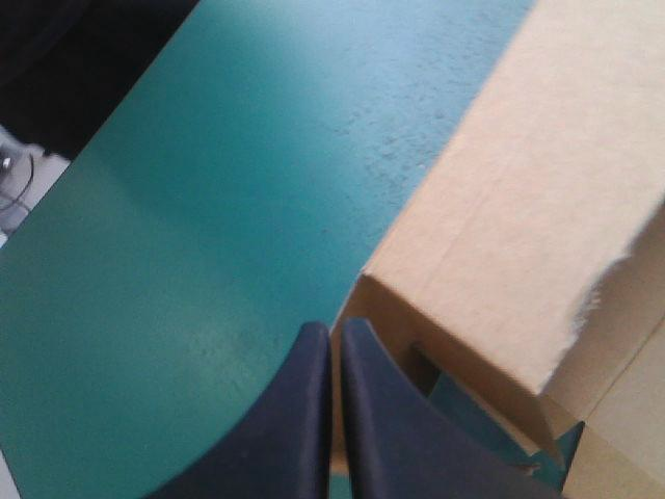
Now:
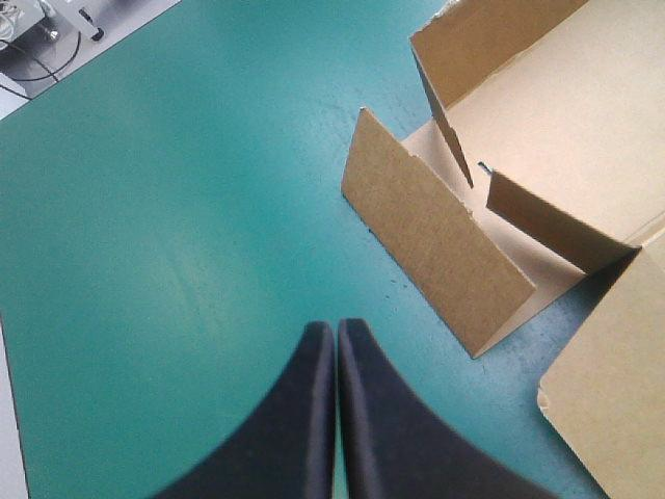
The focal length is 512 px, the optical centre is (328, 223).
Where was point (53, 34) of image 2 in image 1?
[6, 161]
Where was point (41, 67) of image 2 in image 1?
[3, 197]
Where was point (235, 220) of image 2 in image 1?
[197, 332]
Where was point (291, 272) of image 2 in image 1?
[260, 369]
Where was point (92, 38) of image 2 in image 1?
[43, 155]
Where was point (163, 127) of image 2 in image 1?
[111, 258]
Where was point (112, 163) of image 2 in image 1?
[74, 305]
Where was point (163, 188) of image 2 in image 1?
[125, 318]
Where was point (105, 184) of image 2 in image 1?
[72, 327]
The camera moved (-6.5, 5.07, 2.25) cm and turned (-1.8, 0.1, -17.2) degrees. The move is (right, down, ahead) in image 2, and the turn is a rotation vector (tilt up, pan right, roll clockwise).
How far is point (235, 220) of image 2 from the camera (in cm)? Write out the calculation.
Same point in image 1: (197, 332)
Lens distortion: small
Without the rotation = (197, 332) rotated by (1.8, -0.1, 17.2) degrees = (173, 272)
Shift in x = 173 - 235 = -62 px
Pixels from centre = 173 - 328 = -155 px
Depth = (focal length × move right - pixels from centre × move ahead) / shift = (512 × (-6.5) - (-155) × 2.25) / (-62) = (-3328 - (-348.75)) / (-62) = -2979.25 / (-62) = 48.1 cm
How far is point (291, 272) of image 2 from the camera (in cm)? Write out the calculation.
Same point in image 1: (260, 369)
Lens distortion: small
Without the rotation = (260, 369) rotated by (1.8, -0.1, 17.2) degrees = (222, 326)
Shift in x = 222 - 291 = -69 px
Pixels from centre = 222 - 328 = -106 px
Depth = (focal length × move right - pixels from centre × move ahead) / shift = (512 × (-6.5) - (-106) × 2.25) / (-69) = (-3328 - (-238.5)) / (-69) = -3089.5 / (-69) = 44.8 cm
